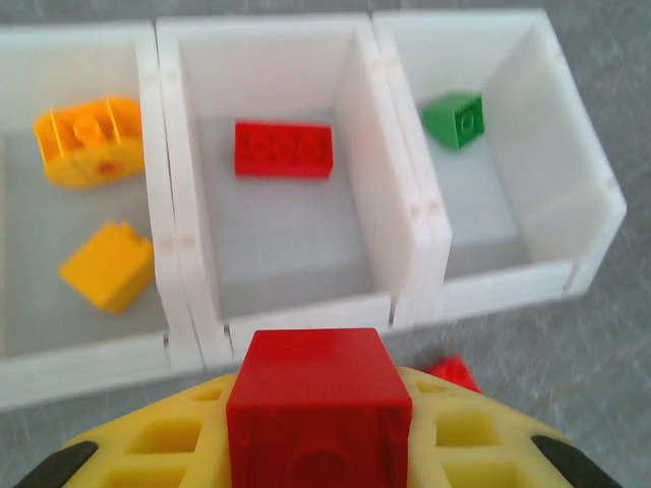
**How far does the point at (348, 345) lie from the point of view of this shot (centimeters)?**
~8.5cm.

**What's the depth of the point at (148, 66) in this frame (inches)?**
~8.0in.

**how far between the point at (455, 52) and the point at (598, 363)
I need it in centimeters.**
~23.6cm.

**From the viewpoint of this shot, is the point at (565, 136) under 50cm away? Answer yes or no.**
Yes.

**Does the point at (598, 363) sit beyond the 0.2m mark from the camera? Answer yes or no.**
Yes.

